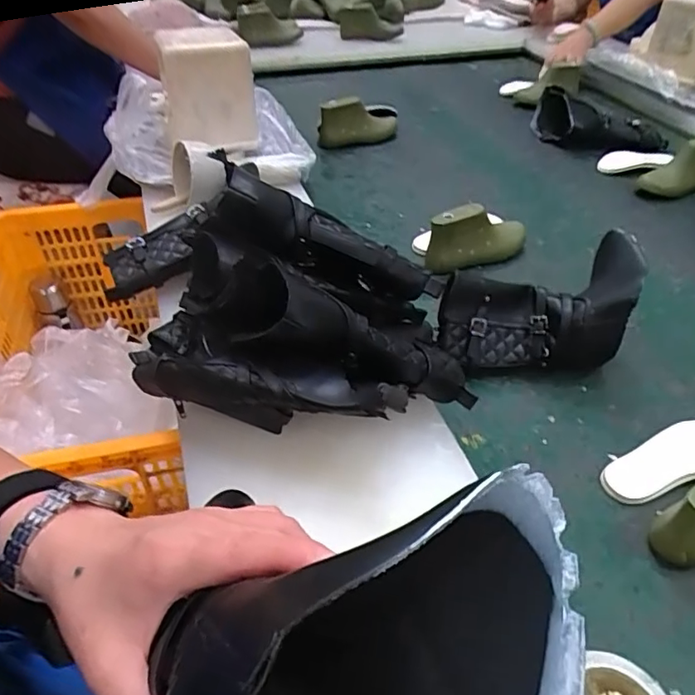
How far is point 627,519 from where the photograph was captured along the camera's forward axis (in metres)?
0.52

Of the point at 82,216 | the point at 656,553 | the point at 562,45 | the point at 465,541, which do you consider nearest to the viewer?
the point at 465,541

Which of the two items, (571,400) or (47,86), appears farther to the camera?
(47,86)

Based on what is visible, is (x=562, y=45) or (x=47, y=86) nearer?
(x=47, y=86)

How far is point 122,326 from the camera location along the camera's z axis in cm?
115.8

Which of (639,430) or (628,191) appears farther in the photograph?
(628,191)

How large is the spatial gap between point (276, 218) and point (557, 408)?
0.38 metres

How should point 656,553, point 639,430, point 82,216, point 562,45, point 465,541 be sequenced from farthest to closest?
1. point 562,45
2. point 82,216
3. point 639,430
4. point 656,553
5. point 465,541

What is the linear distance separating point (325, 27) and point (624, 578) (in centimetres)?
137.1

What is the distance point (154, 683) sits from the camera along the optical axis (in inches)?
8.35

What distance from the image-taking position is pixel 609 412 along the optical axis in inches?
24.42

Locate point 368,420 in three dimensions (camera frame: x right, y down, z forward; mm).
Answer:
(20, 70, 528)

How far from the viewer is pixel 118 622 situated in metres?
0.22

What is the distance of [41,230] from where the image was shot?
1008 mm

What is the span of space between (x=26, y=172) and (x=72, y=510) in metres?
1.11

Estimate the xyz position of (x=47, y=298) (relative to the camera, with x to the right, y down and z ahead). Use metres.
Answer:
(-0.564, -0.093, 1.039)

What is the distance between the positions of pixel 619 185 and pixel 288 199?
759 mm

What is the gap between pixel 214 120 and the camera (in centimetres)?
88.5

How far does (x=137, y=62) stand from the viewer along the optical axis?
0.97 metres

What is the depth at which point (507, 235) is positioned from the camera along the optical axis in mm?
819

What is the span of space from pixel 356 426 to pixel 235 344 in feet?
0.47

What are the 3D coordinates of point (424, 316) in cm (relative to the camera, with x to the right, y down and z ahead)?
(8.0, -3.2, 57.4)

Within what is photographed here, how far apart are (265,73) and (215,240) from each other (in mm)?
1137
